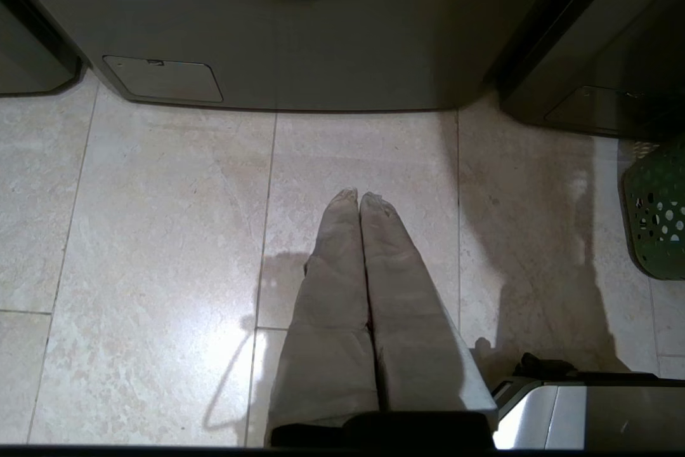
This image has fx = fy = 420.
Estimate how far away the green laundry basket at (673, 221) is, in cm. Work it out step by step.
Physical span ≈ 21.3 cm
Opposite edges: (673, 139), (673, 278)
Span in pixels = 278 − 139 = 139 px
Depth = focal length × physical span ÷ span in pixels = 420 × 21.3 ÷ 139 = 64.4 cm
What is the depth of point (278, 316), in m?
0.683
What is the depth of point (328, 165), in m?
0.735
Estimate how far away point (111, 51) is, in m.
0.590
